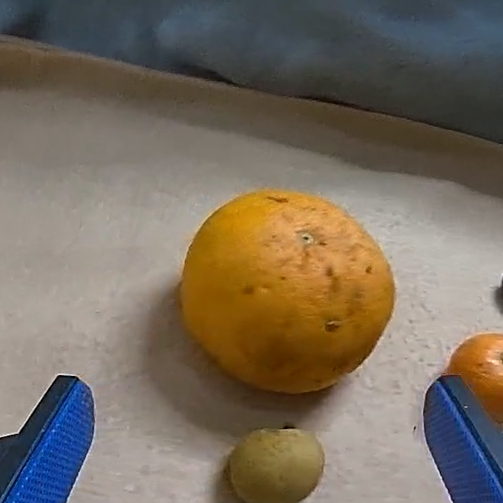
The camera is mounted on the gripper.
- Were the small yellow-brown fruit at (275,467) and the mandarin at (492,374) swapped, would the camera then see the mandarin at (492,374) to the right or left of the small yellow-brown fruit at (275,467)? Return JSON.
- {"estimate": "left"}
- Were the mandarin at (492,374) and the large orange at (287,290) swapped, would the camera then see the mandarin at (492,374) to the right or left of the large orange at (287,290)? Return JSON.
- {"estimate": "left"}
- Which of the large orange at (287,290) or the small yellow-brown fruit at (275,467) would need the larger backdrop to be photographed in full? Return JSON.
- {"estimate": "the large orange"}
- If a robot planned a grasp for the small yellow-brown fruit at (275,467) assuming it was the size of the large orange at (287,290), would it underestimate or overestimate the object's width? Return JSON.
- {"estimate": "overestimate"}
